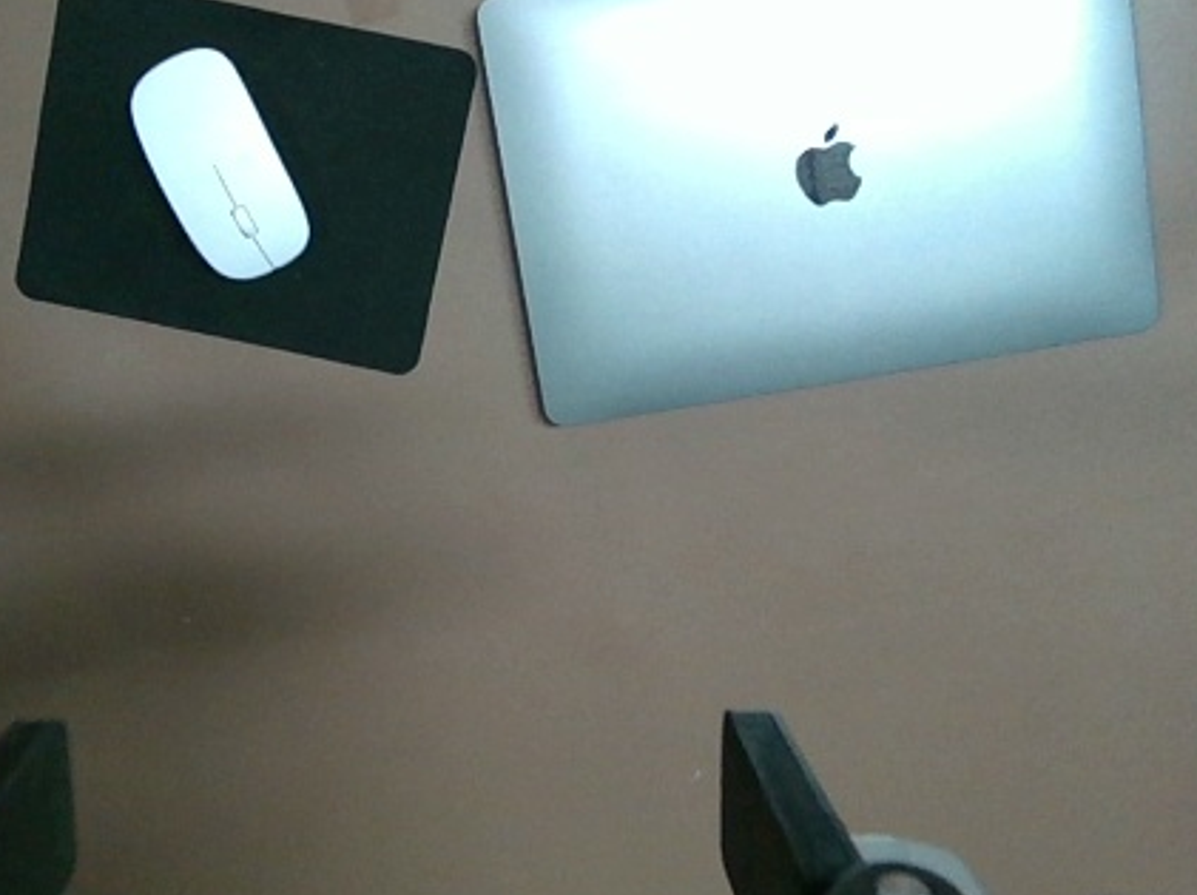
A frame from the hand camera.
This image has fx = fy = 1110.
The black mousepad at (365, 112) measures 20.5 cm across.
The white mouse at (208, 143) measures 5.7 cm across.
The estimate for the length of the white mouse at (208, 143) is 11.1 cm.
The camera sees the silver-grey laptop at (851, 154) at a depth of 52.4 cm.
